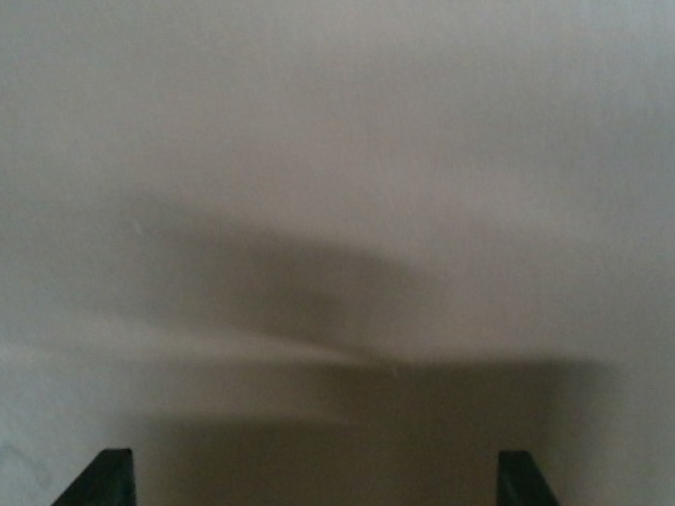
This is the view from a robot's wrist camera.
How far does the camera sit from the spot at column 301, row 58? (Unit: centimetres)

16.5 centimetres

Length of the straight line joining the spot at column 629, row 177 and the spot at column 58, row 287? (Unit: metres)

0.181 metres

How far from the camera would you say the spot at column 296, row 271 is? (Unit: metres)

0.196 metres

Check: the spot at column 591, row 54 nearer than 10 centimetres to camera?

no

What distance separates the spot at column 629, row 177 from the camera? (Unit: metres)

0.178 metres

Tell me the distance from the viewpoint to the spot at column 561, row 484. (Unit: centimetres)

23.8 centimetres

